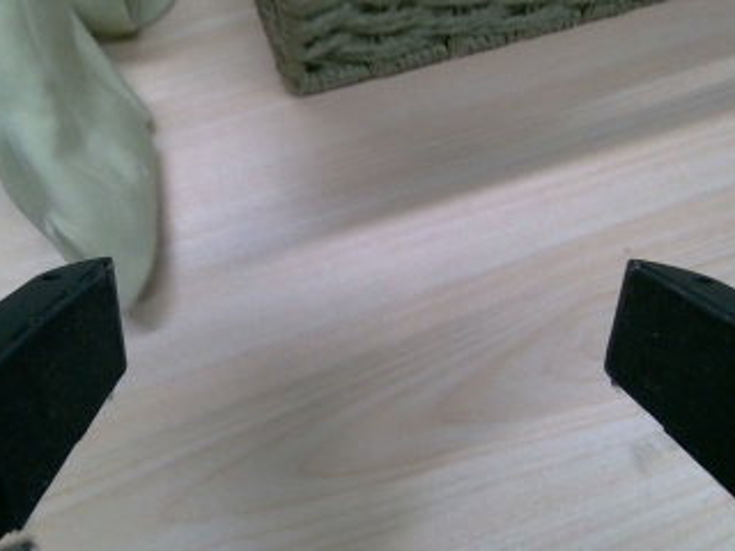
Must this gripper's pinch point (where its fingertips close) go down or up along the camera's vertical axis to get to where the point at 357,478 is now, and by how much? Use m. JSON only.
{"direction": "down", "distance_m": 0.057}

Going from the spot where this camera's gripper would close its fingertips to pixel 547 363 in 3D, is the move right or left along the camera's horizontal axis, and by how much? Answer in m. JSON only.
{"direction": "right", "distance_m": 0.055}

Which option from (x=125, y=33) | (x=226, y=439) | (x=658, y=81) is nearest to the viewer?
(x=226, y=439)

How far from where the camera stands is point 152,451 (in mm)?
139

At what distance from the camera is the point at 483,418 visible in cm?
15.3

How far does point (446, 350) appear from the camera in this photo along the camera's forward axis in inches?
6.21

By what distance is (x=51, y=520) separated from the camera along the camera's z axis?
131 mm

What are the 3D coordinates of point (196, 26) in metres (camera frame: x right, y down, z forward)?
(-0.064, -0.093, 0.180)

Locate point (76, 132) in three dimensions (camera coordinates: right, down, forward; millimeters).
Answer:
(-86, -43, 142)

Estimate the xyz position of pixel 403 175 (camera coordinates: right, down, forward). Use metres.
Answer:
(0.012, -0.034, 0.173)

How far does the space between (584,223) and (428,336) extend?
0.224 ft

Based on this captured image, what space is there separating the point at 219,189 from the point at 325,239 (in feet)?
0.129

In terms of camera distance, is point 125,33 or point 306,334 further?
point 125,33

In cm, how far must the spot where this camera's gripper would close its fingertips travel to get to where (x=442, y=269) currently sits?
5.8

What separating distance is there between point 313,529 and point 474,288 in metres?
0.087

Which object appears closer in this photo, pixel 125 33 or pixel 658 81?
pixel 125 33

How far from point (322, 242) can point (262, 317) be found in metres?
0.031

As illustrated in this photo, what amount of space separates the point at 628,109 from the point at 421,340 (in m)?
0.119

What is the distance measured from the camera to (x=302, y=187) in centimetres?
16.7

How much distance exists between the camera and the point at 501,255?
16.9cm

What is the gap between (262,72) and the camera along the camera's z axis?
0.178 meters

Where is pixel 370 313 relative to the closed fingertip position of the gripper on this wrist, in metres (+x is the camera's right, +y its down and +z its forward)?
(-0.001, 0.010, 0.046)

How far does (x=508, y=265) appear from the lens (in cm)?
16.8

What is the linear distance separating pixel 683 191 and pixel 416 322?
0.108 m

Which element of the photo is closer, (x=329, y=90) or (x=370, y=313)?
(x=370, y=313)

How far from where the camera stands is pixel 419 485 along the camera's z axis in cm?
14.5

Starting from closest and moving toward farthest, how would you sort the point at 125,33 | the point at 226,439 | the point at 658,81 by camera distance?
the point at 226,439 → the point at 125,33 → the point at 658,81
